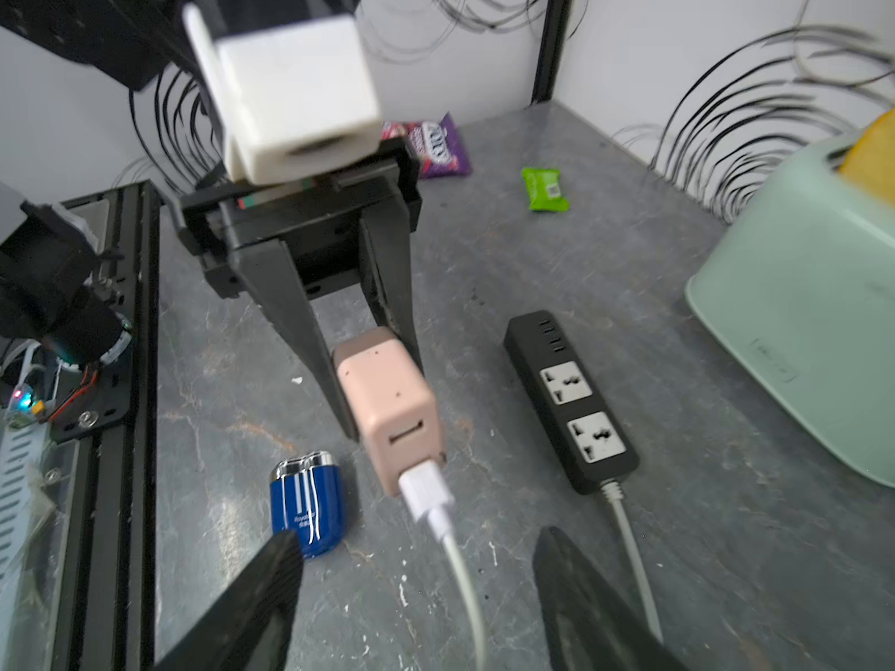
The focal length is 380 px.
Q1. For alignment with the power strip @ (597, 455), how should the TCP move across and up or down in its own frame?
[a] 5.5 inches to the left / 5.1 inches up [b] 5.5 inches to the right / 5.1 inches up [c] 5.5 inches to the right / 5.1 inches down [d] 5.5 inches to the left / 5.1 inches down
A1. c

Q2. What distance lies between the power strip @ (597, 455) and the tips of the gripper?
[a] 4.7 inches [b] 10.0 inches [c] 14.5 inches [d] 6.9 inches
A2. b

